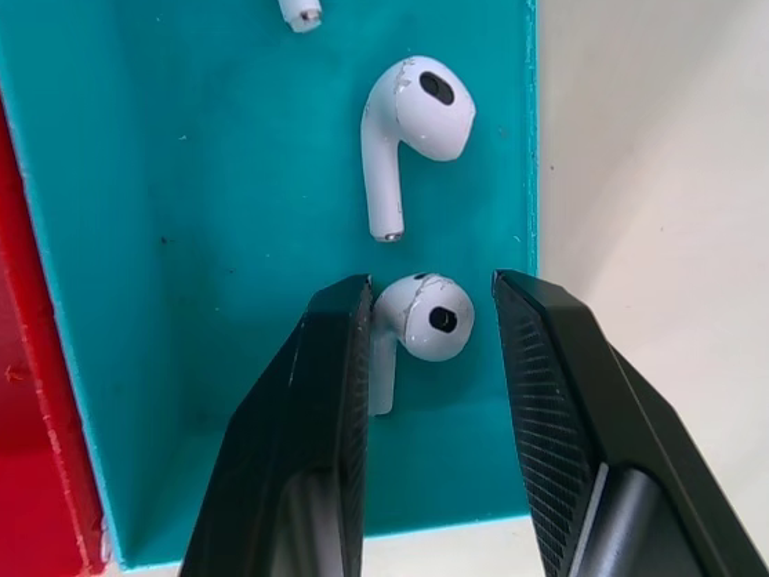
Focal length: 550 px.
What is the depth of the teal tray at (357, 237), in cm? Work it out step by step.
True span ≈ 9.1 cm
Opposite edges: (37, 241), (534, 236)
Span in pixels = √((534 − 37)² + (241 − 236)²) = 497 px
Depth = focal length × true span ÷ span in pixels = 550 × 9.1 ÷ 497 = 10.1 cm
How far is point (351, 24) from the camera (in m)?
0.104
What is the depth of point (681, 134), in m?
0.124
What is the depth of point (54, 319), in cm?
8.9
